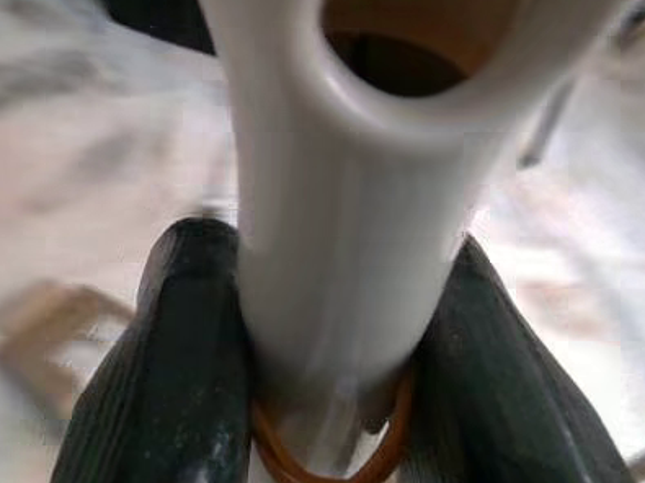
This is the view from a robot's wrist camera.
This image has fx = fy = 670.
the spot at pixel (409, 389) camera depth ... 7.5 cm.
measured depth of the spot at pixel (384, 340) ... 6.7 cm.
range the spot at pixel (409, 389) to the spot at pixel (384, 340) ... 1.1 cm.
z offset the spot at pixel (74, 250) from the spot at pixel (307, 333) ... 81.0 cm.
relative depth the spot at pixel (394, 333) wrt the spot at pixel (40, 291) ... -75.9 cm.
